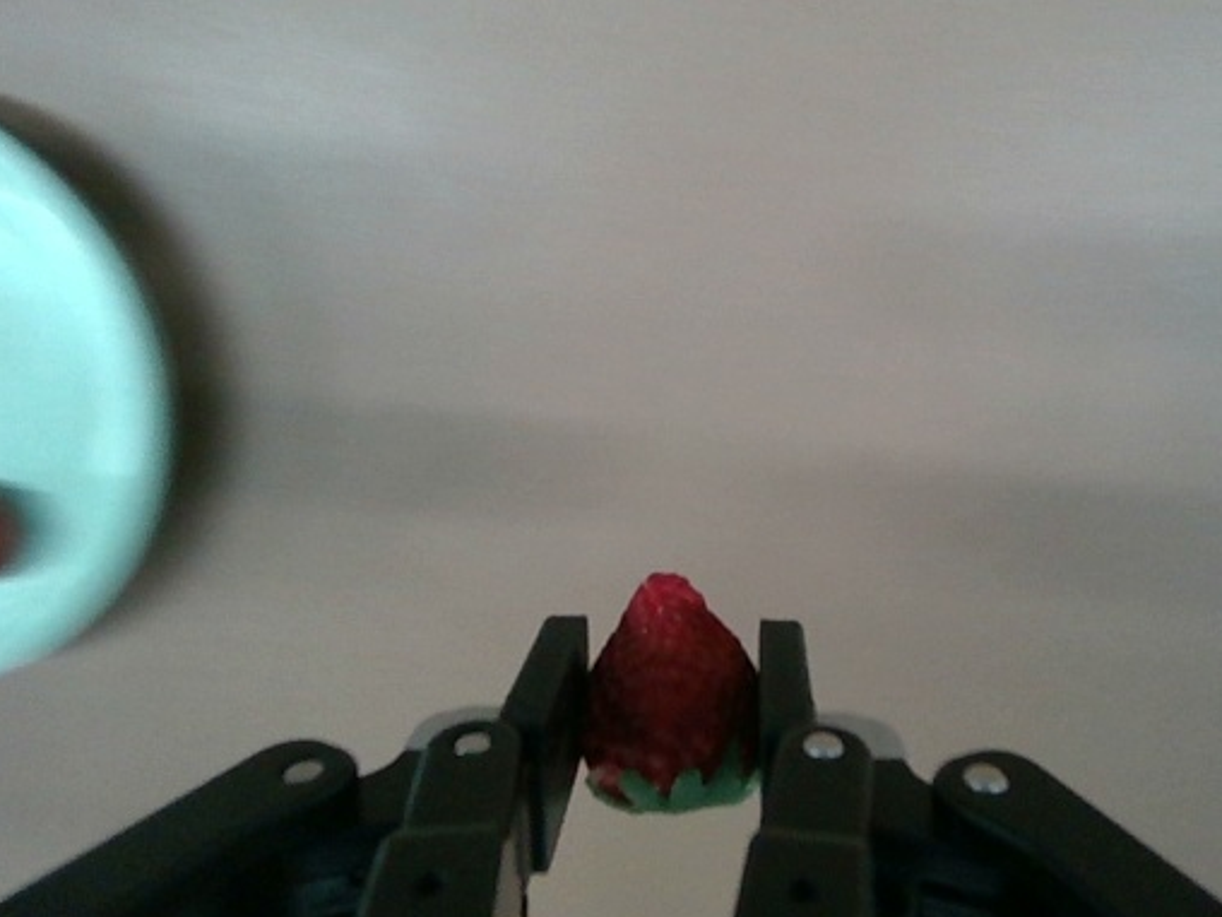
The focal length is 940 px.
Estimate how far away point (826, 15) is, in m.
0.280
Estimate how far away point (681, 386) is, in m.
0.301
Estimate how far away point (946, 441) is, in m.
0.299
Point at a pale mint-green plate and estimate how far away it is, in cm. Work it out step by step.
Position in the image: (61, 393)
Opposite edges: (61, 181), (61, 643)
Size in the image = 643 - 181 = 462 px
True size ≈ 15.0 cm
Distance = focal length × true size / size in the image = 940 × 15.0 / 462 = 30.5 cm
